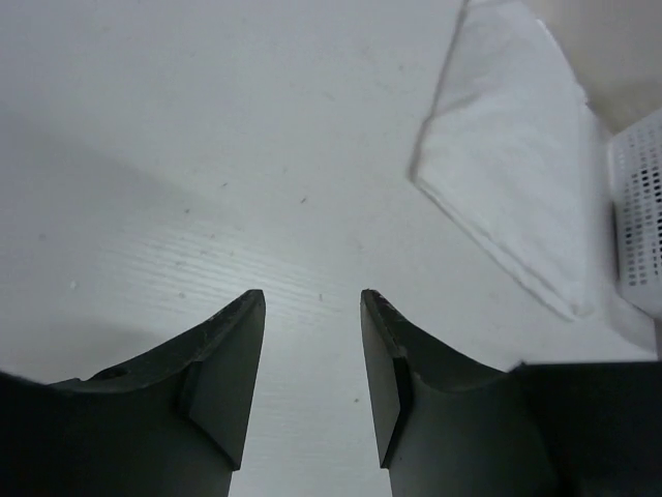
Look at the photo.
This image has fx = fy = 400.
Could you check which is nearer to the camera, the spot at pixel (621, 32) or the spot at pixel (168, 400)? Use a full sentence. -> The nearer to the camera, of the spot at pixel (621, 32) and the spot at pixel (168, 400), is the spot at pixel (168, 400).
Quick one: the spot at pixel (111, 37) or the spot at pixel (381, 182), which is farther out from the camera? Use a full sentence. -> For the spot at pixel (381, 182) versus the spot at pixel (111, 37), the deeper object is the spot at pixel (381, 182).
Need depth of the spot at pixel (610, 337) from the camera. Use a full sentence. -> The depth of the spot at pixel (610, 337) is 54.4 cm.
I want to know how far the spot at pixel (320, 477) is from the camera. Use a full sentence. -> Measured from the camera, the spot at pixel (320, 477) is 24.4 cm away.
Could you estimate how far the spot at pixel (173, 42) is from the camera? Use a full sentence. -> The z-distance from the camera to the spot at pixel (173, 42) is 22.9 cm.
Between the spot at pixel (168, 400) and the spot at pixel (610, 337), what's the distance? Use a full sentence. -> The straight-line distance between the spot at pixel (168, 400) and the spot at pixel (610, 337) is 64.2 cm.
